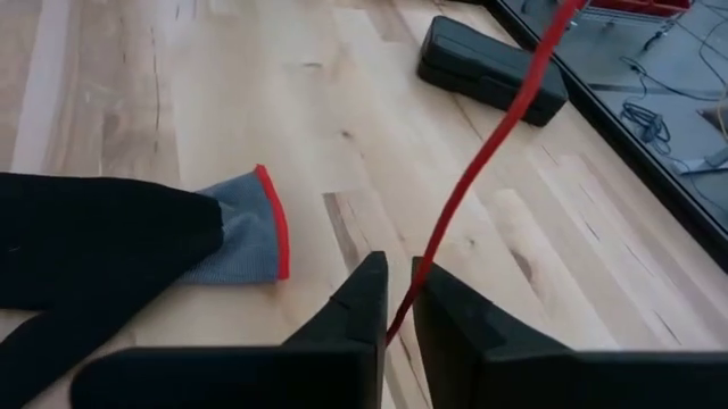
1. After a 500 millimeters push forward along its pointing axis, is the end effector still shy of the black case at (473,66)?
no
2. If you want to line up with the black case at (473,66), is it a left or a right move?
Right, judging by the image.
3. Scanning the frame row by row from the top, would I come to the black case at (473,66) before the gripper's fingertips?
Yes.
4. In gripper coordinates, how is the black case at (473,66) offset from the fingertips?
Shift 98 millimeters to the right, 58 millimeters up and 300 millimeters forward.
